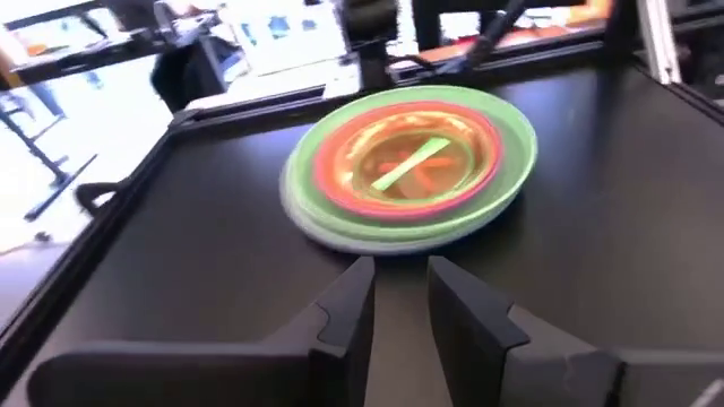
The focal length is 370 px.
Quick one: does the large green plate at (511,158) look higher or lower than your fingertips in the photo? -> higher
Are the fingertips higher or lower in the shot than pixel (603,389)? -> higher
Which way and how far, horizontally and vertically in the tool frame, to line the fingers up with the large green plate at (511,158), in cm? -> 13.5 to the right, then 2.4 down
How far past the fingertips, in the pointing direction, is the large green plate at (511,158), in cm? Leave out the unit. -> 26.3
